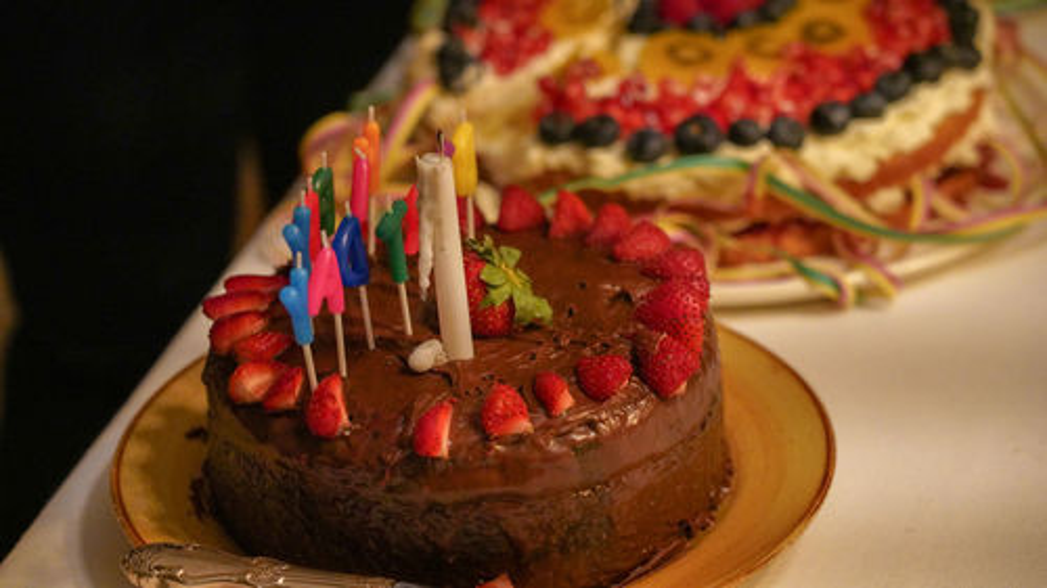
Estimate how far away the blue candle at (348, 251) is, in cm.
90.5
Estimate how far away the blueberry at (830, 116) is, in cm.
123.6
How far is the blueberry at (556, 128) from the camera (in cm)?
125.3
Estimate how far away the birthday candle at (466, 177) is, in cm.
94.7
